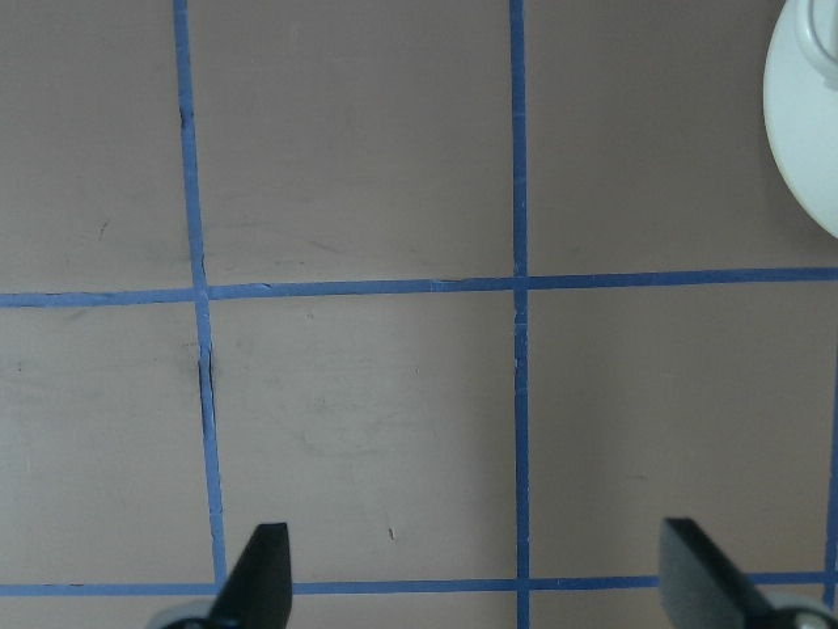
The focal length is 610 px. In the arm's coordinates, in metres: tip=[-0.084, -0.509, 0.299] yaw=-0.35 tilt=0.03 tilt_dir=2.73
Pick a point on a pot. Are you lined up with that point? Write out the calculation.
Pot: at (805, 115)
Going straight down, the gripper lands at: (451, 351)
Error right in the image ≈ 0.225 m
Error up in the image ≈ 0.159 m
Image right, in the arm's axes = (cos(yaw), sin(yaw)) = (cos(-0.35), sin(-0.35)) = (0.939, -0.343)
Image up, in the arm's axes = (-sin(yaw), cos(yaw)) = (0.343, 0.939)
Move = error right × image right + error up × image up = 0.225 × (0.939, -0.343) + 0.159 × (0.343, 0.939) = (0.266, 0.072) m
Goal = tip + move = (-0.084, -0.509) + (0.266, 0.072) = (0.182, -0.437) m
Distance to move = √(0.266² + 0.072²) = 0.276 m
Lined up (within 0.02 m)? 0.276 ≥ 0.02, so no
